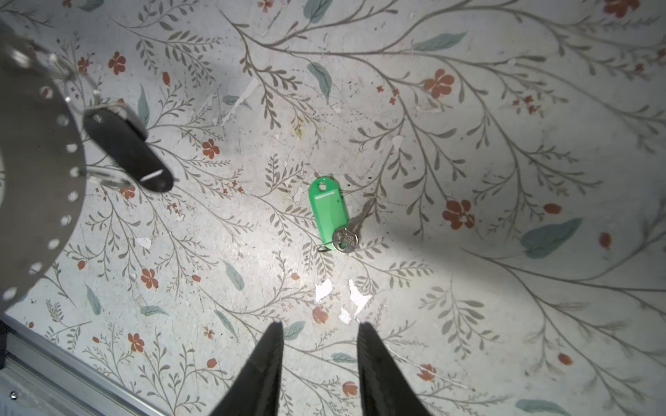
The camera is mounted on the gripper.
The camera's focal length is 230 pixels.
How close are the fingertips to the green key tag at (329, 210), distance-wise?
3.2 inches
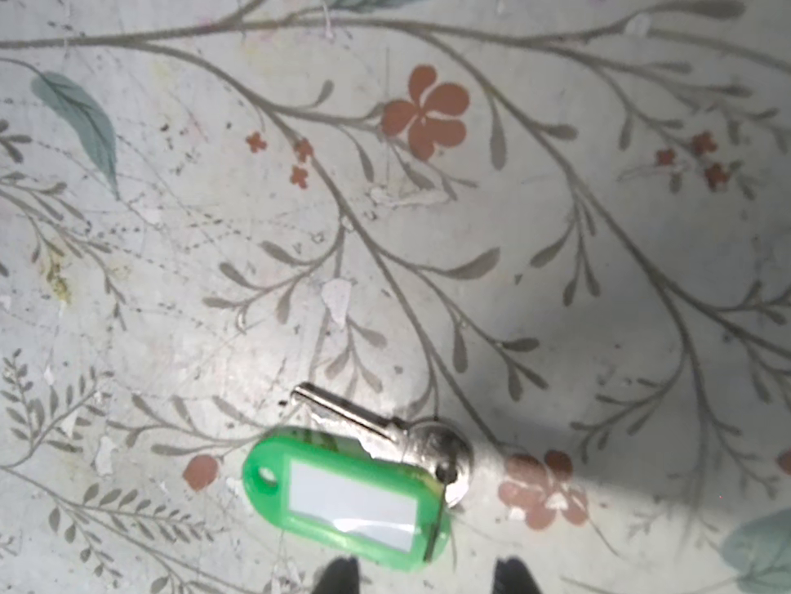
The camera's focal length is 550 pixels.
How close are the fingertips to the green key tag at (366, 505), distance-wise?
1.2 inches
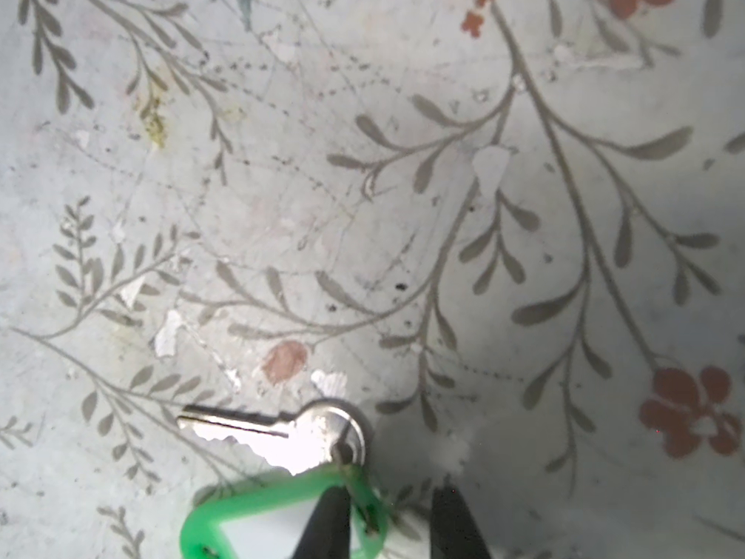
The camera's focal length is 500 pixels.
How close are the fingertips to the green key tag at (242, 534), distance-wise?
1.4 inches
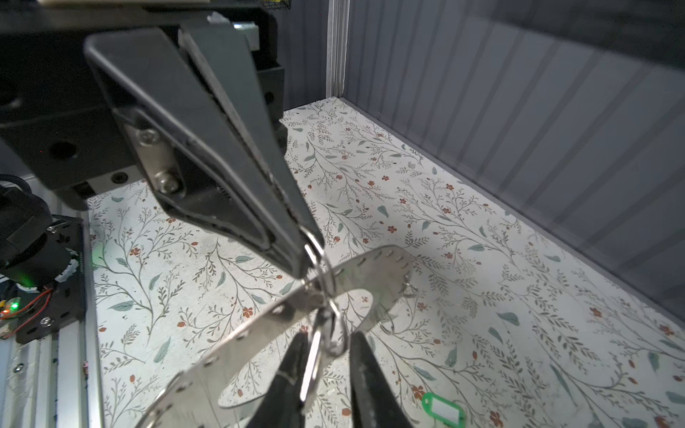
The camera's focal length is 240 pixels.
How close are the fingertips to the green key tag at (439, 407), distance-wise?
11.5 inches
